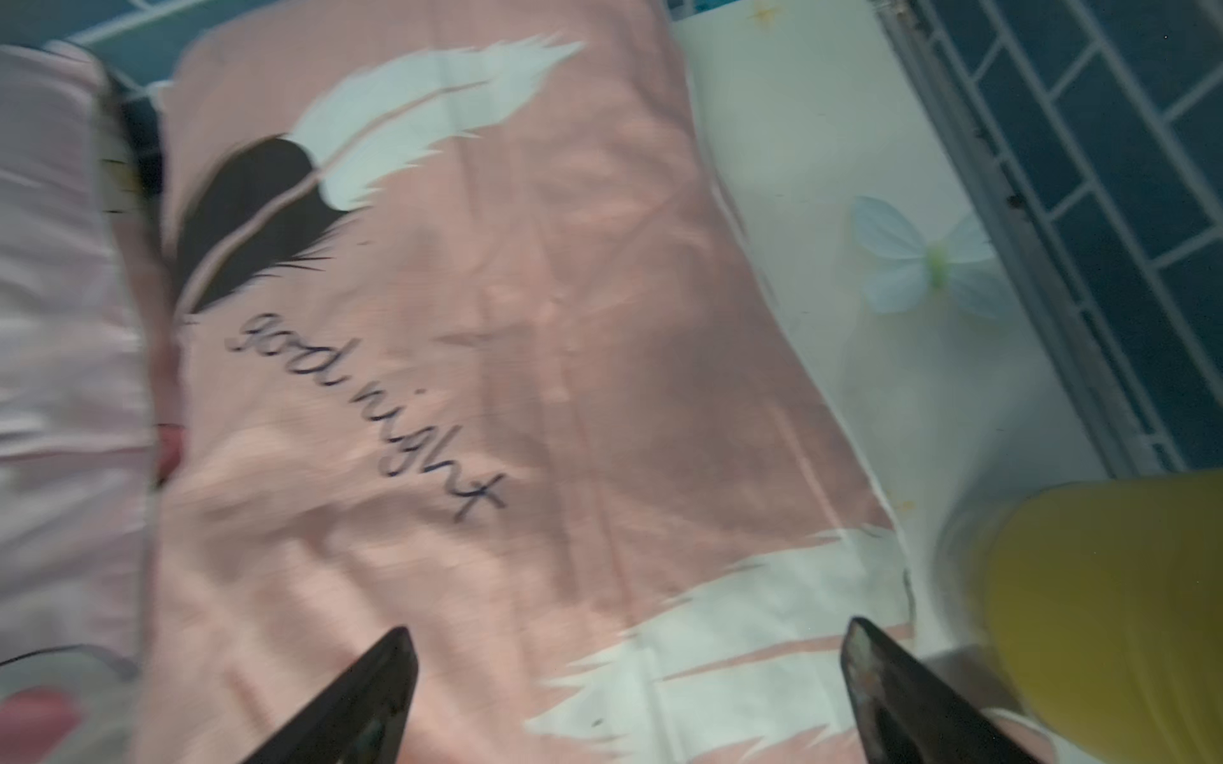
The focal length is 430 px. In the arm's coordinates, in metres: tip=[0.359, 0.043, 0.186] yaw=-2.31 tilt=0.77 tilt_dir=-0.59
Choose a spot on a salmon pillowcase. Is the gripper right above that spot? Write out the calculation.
Salmon pillowcase: pixel (520, 447)
Where the gripper would land: (644, 588)
Offset right in the picture ≈ -0.054 m
Offset up in the picture ≈ 0.055 m
Picture right, in the arm's axes = (cos(yaw), sin(yaw)) = (cos(-2.31), sin(-2.31)) = (-0.674, -0.739)
Picture up, in the arm's axes = (-sin(yaw), cos(yaw)) = (0.739, -0.674)
Move = offset right * picture right + offset up * picture up = -0.054 * (-0.674, -0.739) + 0.055 * (0.739, -0.674) = (0.077, 0.003) m
Goal = tip + move = (0.359, 0.043) + (0.077, 0.003) = (0.436, 0.046) m
Length of the move = sqrt(0.077^2 + 0.003^2) = 0.077 m
Lined up (within 0.02 m)? 0.077 >= 0.02, so no
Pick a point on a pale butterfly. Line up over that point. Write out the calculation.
Pale butterfly: pixel (923, 266)
Where the gripper would land: (644, 588)
Offset right in the picture ≈ 0.187 m
Offset up in the picture ≈ 0.184 m
Picture right, in the arm's axes = (cos(yaw), sin(yaw)) = (cos(-2.31), sin(-2.31)) = (-0.674, -0.739)
Picture up, in the arm's axes = (-sin(yaw), cos(yaw)) = (0.739, -0.674)
Move = offset right * picture right + offset up * picture up = 0.187 * (-0.674, -0.739) + 0.184 * (0.739, -0.674) = (0.010, -0.262) m
Goal = tip + move = (0.359, 0.043) + (0.010, -0.262) = (0.369, -0.219) m
Length of the move = sqrt(0.010^2 + (-0.262)^2) = 0.262 m
Already lined up (within 0.02 m)? 0.262 >= 0.02, so no
